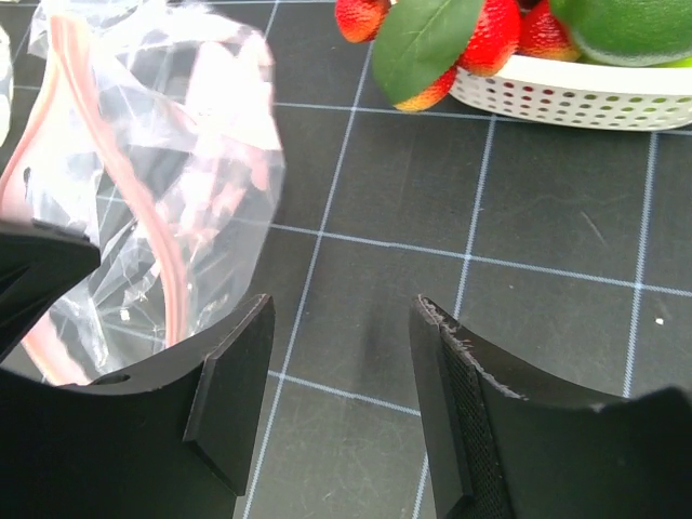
(1) With x right, y up, z backward as the camera axes, give the position of the smooth green leaf relative to the gripper's fingertips in meters.
Solution: (0.040, 0.126, -0.053)
